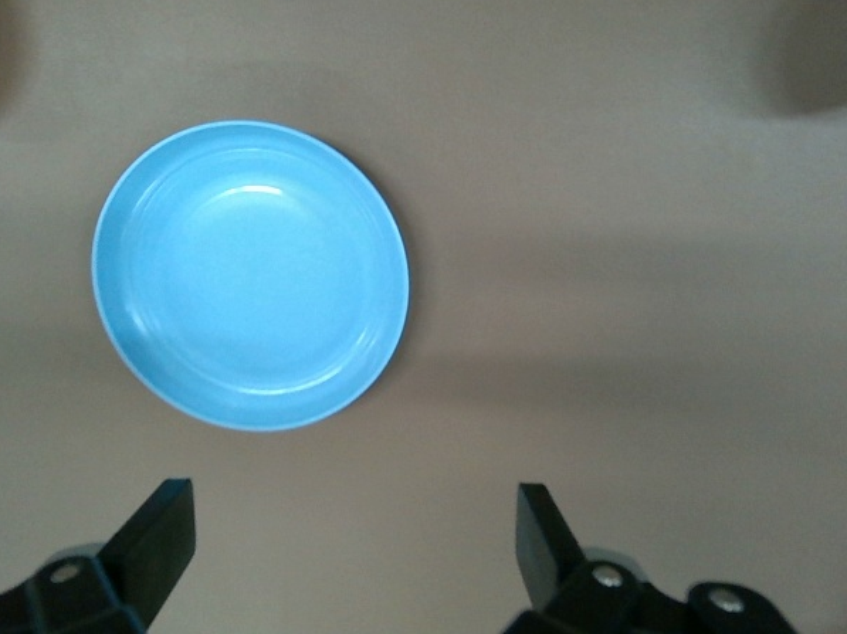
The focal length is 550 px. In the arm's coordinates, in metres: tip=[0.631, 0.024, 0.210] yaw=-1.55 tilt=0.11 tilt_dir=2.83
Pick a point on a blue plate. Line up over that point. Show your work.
Blue plate: at (253, 274)
Where the gripper would land: (387, 320)
Gap right in the picture ≈ -0.088 m
Gap up in the picture ≈ 0.030 m
Picture right, in the arm's axes = (cos(yaw), sin(yaw)) = (cos(-1.55), sin(-1.55)) = (0.021, -1.000)
Picture up, in the arm's axes = (-sin(yaw), cos(yaw)) = (1.000, 0.021)
Move = gap right · picture right + gap up · picture up = -0.088 · (0.021, -1.000) + 0.030 · (1.000, 0.021) = (0.028, 0.089) m
Target = tip + move = (0.631, 0.024) + (0.028, 0.089) = (0.659, 0.113) m
Distance to move = √(0.028² + 0.089²) = 0.093 m
Lined up before moving (within 0.02 m)? 0.093 ≥ 0.02, so no
